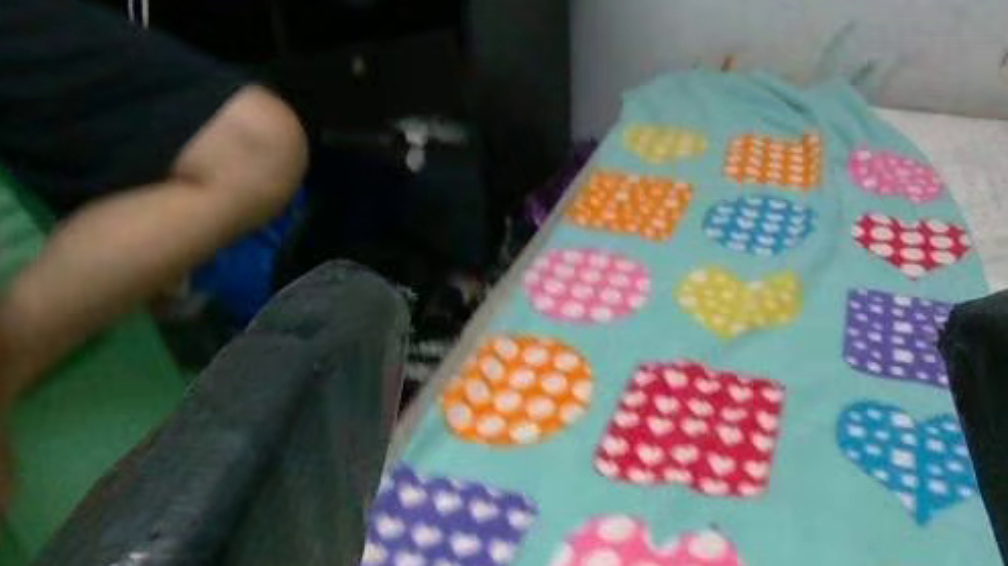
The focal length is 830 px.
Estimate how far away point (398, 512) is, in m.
0.569
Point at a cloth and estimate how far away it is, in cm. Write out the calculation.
Location: (147, 92)
Opposite edges: (27, 185), (105, 10)
Apparent size = sqrt((105 - 27)^2 + (185 - 10)^2) = 192 px
True size ≈ 19.2 cm
Depth = focal length * true size / apparent size = 830 * 19.2 / 192 = 83.0 cm
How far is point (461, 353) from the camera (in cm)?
71.2
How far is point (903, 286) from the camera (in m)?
0.812
